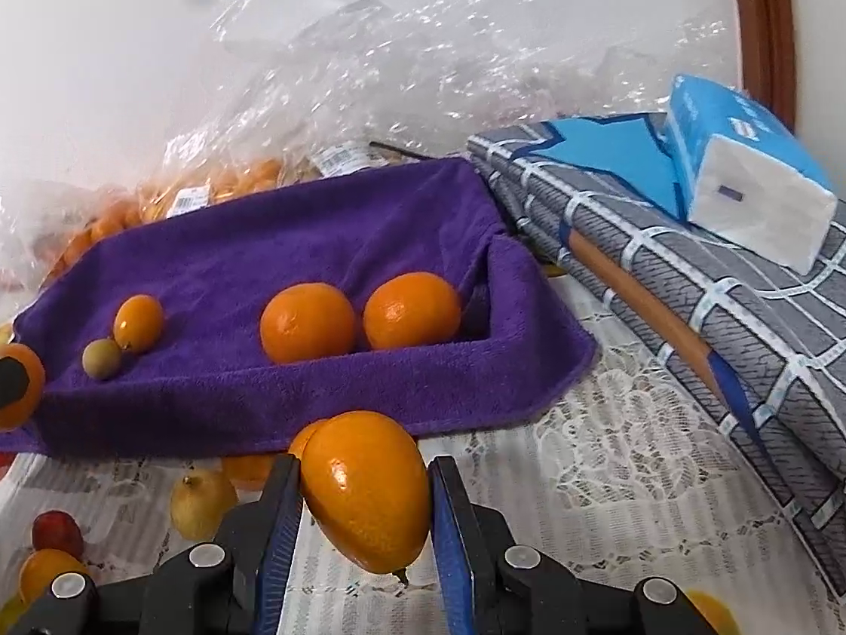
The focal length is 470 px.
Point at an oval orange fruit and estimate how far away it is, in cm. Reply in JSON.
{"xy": [366, 492], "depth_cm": 9.9}
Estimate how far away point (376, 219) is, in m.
0.305
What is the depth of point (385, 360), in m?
0.161
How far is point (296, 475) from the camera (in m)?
0.110
